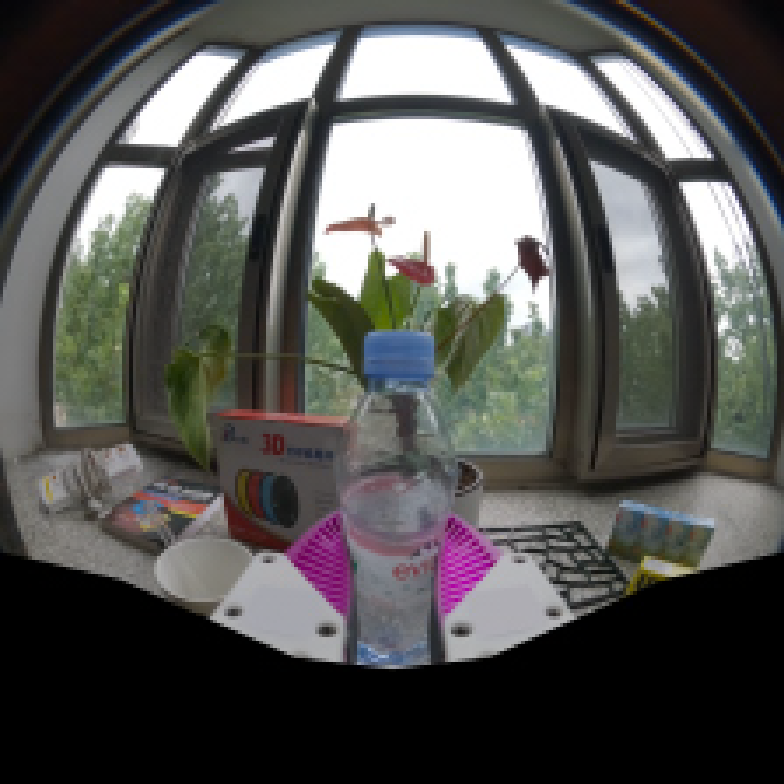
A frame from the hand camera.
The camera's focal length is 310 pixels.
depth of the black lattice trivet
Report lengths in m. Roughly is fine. 0.32
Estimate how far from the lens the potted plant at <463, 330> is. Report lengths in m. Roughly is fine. 0.37
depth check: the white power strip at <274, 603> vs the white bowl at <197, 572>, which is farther white bowl
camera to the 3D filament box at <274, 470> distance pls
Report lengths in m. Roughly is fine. 0.39
